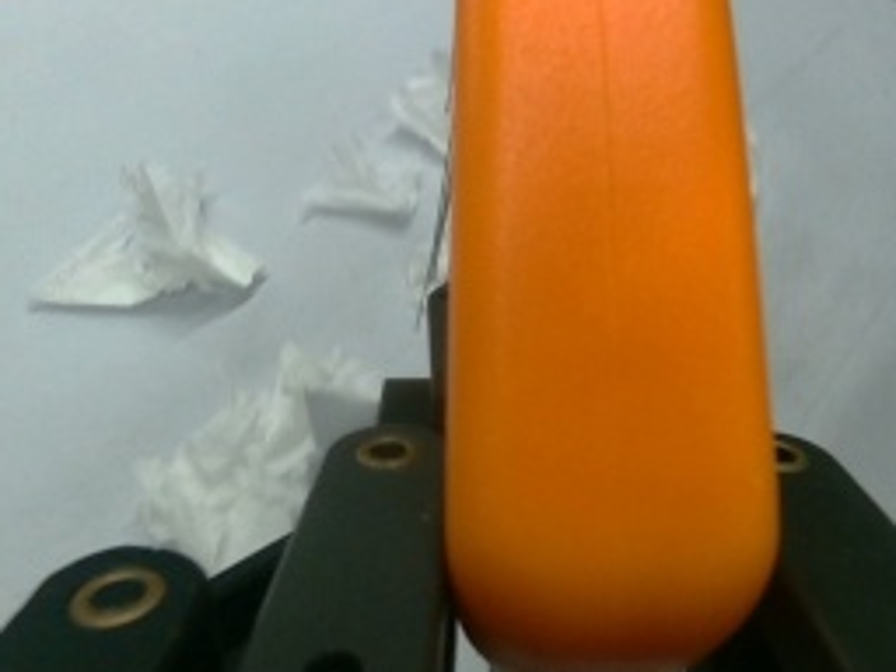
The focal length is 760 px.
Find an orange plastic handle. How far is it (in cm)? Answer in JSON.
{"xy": [614, 509], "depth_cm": 6.2}
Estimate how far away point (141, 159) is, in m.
0.285
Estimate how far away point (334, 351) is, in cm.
24.0
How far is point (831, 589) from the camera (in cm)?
6.3
